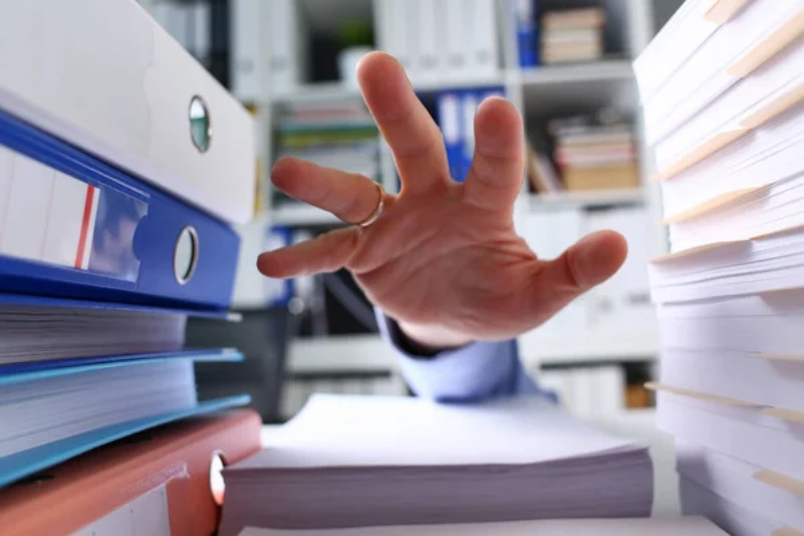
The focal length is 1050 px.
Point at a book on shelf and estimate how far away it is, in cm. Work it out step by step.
Pixel: (542, 165)
Edges: (531, 131), (550, 192)
Apparent size = sqrt((550 - 531)**2 + (192 - 131)**2) = 64 px
Real size ~ 19.0 cm
Distance = focal length * real size / apparent size = 1050 * 19.0 / 64 = 311.7 cm
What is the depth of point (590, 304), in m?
3.039
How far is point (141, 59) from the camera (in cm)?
114.6
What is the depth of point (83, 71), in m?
1.076
